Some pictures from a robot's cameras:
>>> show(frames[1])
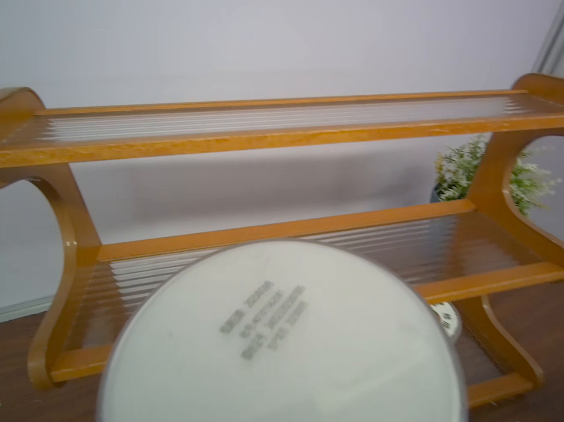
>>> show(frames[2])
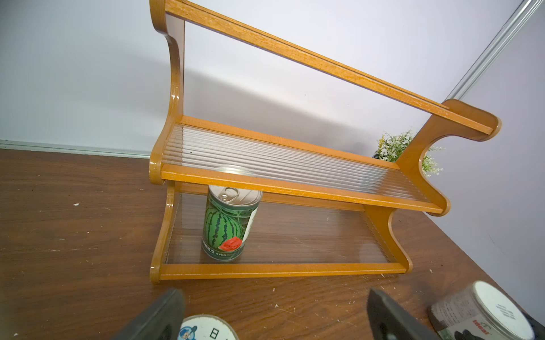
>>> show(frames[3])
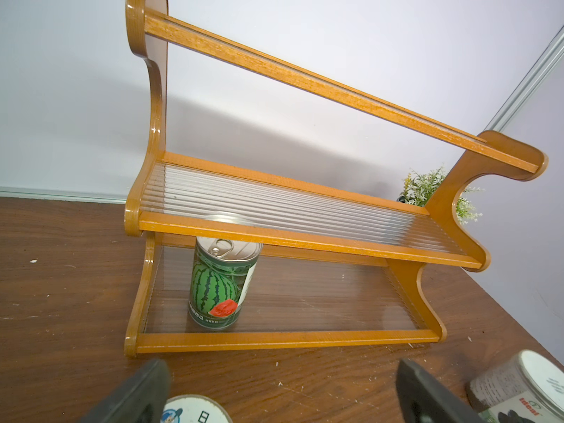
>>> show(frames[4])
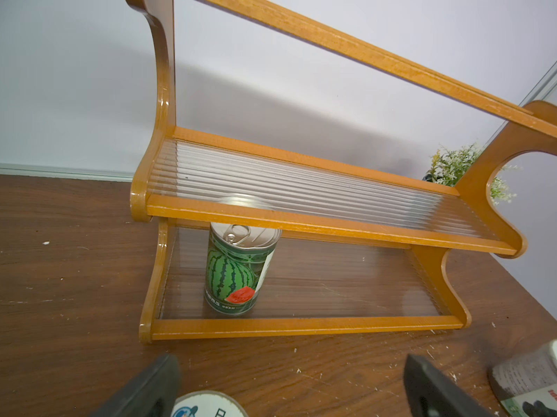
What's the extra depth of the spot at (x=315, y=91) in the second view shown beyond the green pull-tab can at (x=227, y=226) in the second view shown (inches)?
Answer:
about 9.9 inches
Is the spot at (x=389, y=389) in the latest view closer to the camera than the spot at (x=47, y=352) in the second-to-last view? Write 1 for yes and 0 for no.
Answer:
0
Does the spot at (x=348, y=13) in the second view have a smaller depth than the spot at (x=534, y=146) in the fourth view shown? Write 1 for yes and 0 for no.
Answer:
0
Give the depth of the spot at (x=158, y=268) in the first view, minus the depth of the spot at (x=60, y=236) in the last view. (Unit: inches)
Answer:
-2.2 inches
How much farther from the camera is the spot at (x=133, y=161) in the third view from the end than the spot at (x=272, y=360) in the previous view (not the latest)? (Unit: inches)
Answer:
5.0 inches
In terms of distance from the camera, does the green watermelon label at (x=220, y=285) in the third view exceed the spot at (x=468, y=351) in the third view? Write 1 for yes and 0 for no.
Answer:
0
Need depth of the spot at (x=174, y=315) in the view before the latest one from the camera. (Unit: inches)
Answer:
about 12.0 inches
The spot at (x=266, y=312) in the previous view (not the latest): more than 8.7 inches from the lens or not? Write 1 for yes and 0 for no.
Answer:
1
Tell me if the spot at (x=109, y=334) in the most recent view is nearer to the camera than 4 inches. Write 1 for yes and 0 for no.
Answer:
0
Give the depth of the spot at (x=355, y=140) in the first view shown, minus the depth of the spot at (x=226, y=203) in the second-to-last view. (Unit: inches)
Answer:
-2.7 inches
